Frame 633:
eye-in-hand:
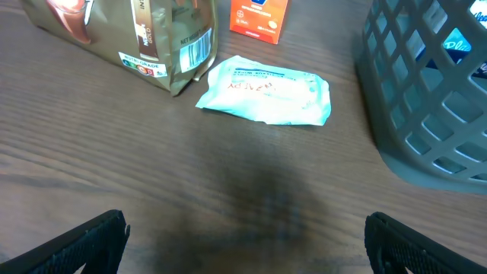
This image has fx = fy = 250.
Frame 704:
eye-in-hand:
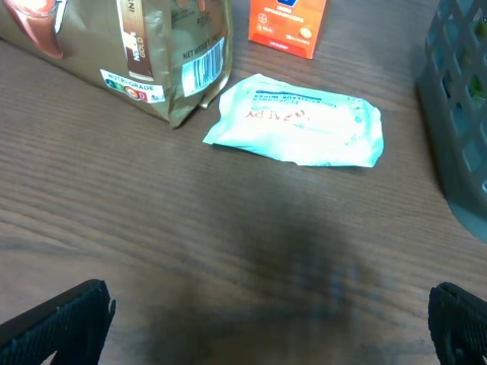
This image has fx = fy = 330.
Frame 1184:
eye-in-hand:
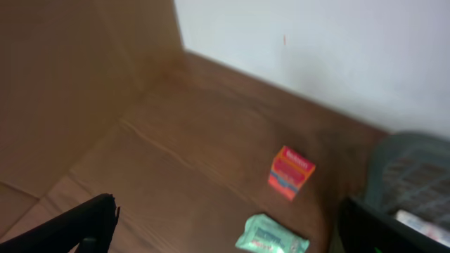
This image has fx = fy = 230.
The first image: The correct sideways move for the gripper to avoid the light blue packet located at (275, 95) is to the left.
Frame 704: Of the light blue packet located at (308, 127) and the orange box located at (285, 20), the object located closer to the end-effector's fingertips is the light blue packet.
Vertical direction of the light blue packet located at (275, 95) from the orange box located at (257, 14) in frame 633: down
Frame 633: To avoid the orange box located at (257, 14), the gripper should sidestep left.
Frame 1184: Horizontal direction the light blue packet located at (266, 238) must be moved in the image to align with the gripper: left.
